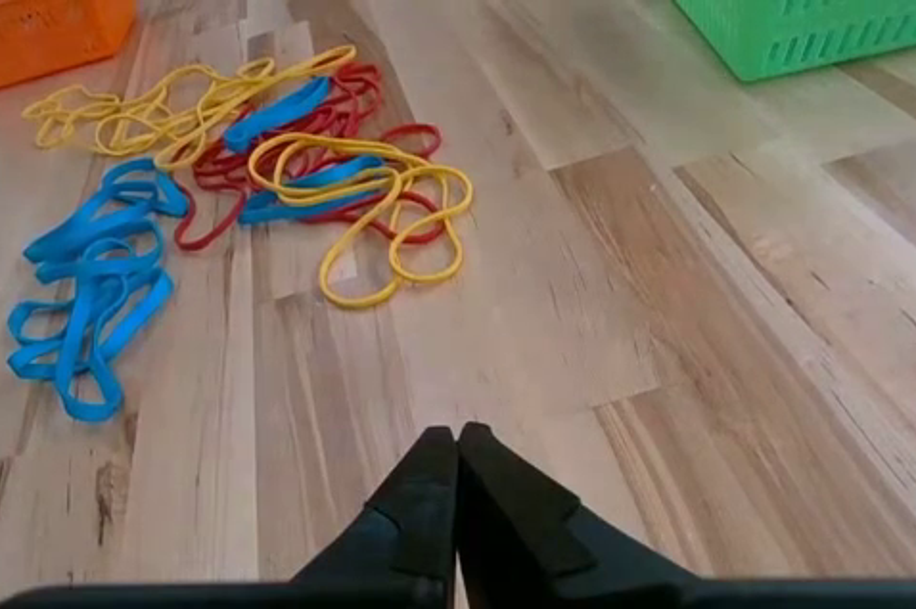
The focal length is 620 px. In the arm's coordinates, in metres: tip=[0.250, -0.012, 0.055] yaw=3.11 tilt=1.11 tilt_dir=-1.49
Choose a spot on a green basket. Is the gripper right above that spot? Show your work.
Green basket: pixel (775, 37)
Spot straight below the gripper: (500, 593)
Offset right in the image ≈ 0.136 m
Offset up in the image ≈ 0.205 m
Image right, in the arm's axes = (cos(yaw), sin(yaw)) = (cos(3.11), sin(3.11)) = (-1.000, 0.032)
Image up, in the arm's axes = (-sin(yaw), cos(yaw)) = (-0.032, -1.000)
Move = offset right × image right + offset up × image up = 0.136 × (-1.000, 0.032) + 0.205 × (-0.032, -1.000) = (-0.143, -0.201) m
Target = tip + move = (0.250, -0.012) + (-0.143, -0.201) = (0.107, -0.213) m
Length of the move = √((-0.143)² + (-0.201)²) = 0.247 m
Lined up (within 0.02 m)? 0.247 ≥ 0.02, so no
